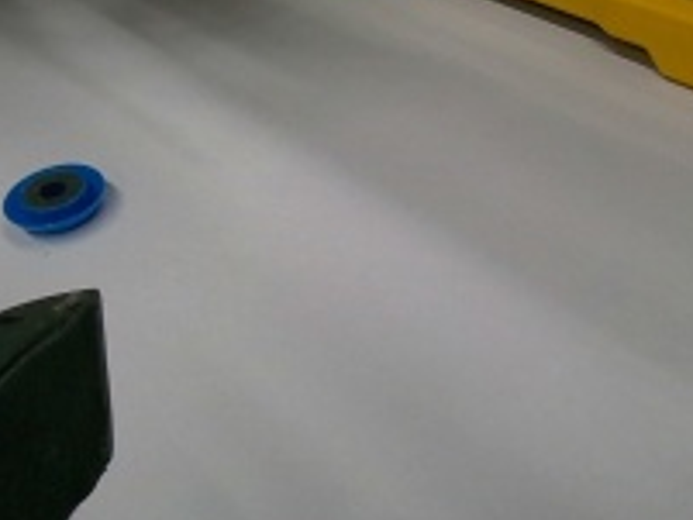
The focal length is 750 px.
<question>What distance separates the small blue disc located at (56,201) from the camera (centimeters)? A rough figure will do. Number only.</question>
<answer>23</answer>
<question>closer to camera: the point at (353,239) or the point at (5,132)?</question>
<answer>point at (353,239)</answer>
<question>In terms of depth, which comes first from the camera: the point at (601,22) or the point at (625,356)?</question>
<answer>point at (625,356)</answer>
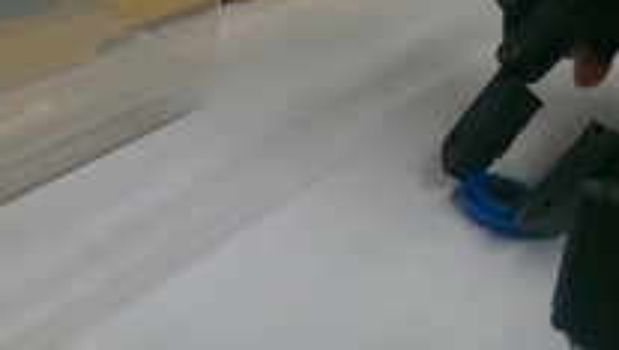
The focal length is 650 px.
<question>What distance separates the point at (384,315) from the camera (centimeters)? A rough figure will do. Number only.</question>
<answer>20</answer>
<question>closer to camera: the point at (399,46) or the point at (43,297)?</question>
<answer>point at (43,297)</answer>
<question>In terms of depth, which comes first from the camera: the point at (279,106) or the point at (88,61)?</question>
<answer>point at (88,61)</answer>
